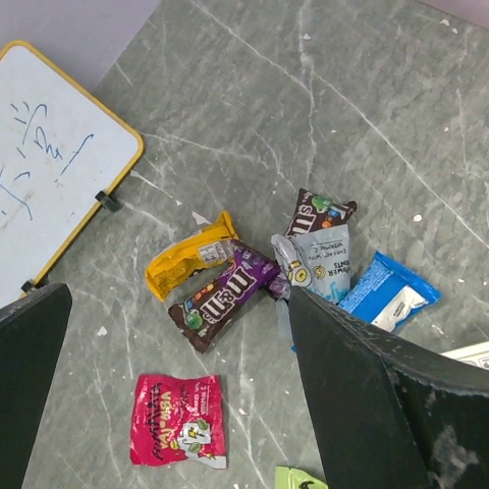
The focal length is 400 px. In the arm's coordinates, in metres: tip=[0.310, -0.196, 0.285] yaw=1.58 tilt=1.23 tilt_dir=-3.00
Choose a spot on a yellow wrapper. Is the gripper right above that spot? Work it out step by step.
Yellow wrapper: at (205, 250)
Spot straight below the gripper: (300, 353)
Gap right in the image ≈ -0.085 m
Gap up in the image ≈ 0.105 m
Image right, in the arm's axes = (cos(yaw), sin(yaw)) = (cos(1.58), sin(1.58)) = (-0.009, 1.000)
Image up, in the arm's axes = (-sin(yaw), cos(yaw)) = (-1.000, -0.009)
Move = gap right × image right + gap up × image up = -0.085 × (-0.009, 1.000) + 0.105 × (-1.000, -0.009) = (-0.104, -0.086) m
Target = tip + move = (0.310, -0.196) + (-0.104, -0.086) = (0.206, -0.282) m
Length of the move = √((-0.104)² + (-0.086)²) = 0.135 m
Lined up (within 0.02 m)? 0.135 ≥ 0.02, so no
